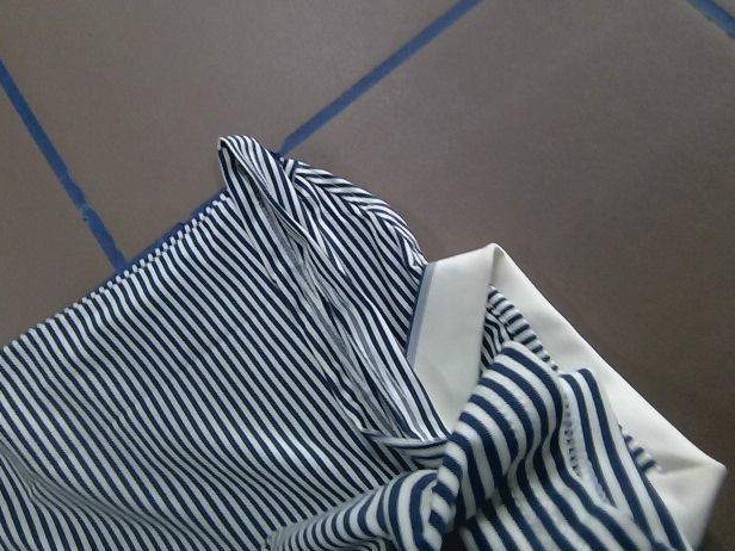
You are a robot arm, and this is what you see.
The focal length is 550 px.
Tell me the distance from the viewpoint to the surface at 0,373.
35 cm.
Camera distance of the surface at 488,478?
18 cm.
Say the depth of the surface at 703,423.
28 cm.
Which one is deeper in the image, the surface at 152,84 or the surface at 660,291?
The surface at 152,84.
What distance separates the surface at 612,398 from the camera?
28 cm.
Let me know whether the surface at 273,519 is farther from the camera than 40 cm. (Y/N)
N.
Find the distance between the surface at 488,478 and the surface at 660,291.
18 cm.
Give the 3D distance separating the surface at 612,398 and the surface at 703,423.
5 cm.
